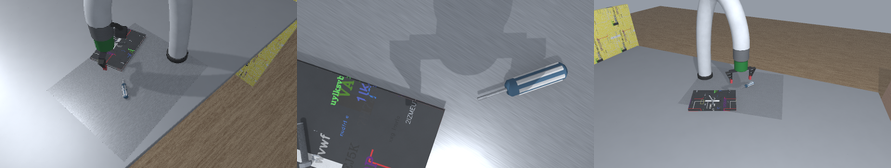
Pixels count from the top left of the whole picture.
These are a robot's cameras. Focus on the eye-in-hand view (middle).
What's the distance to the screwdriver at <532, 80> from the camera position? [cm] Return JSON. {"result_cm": 19.3}
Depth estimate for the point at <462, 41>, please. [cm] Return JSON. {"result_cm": 21.8}
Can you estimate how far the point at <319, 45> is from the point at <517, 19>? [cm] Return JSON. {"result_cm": 21.1}
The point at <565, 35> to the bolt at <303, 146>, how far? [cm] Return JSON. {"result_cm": 28.9}
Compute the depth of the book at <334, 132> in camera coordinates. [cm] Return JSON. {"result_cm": 21.6}
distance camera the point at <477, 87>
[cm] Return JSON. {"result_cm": 21.6}
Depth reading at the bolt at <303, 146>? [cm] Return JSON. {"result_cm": 21.2}
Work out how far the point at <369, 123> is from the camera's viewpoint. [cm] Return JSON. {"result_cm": 21.3}
